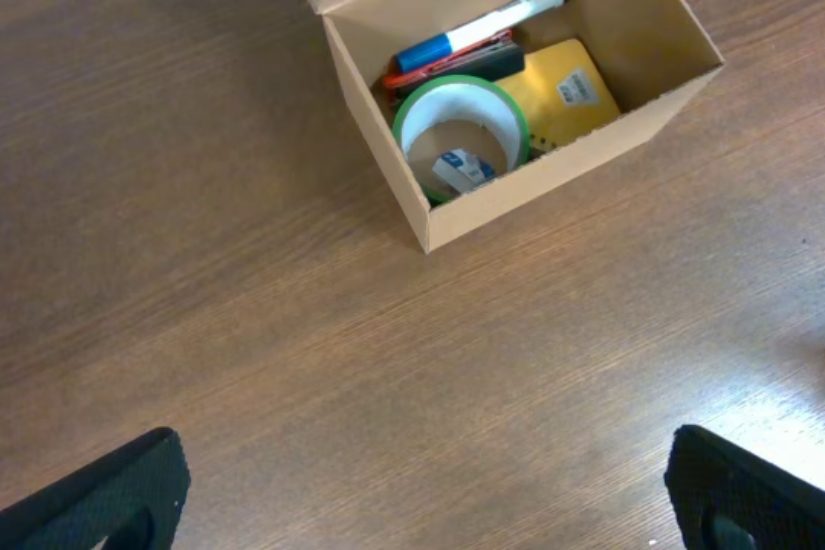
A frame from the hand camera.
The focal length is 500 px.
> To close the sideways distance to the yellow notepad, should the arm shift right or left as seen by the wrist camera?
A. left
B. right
B.
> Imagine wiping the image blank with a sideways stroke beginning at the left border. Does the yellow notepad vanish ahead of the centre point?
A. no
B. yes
A.
